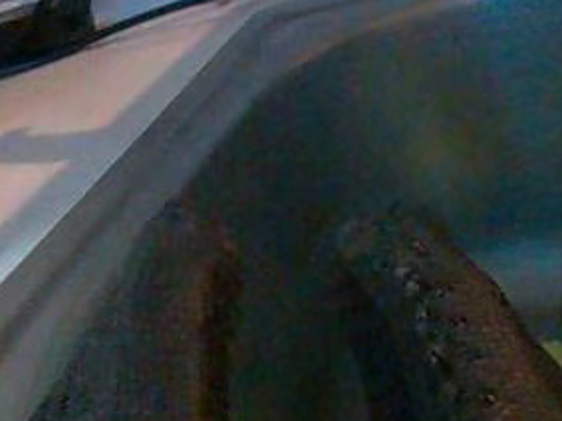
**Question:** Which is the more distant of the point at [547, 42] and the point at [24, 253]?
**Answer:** the point at [547, 42]

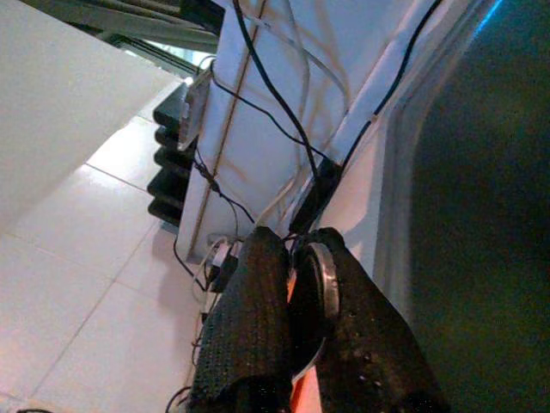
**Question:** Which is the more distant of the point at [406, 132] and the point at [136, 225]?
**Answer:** the point at [136, 225]

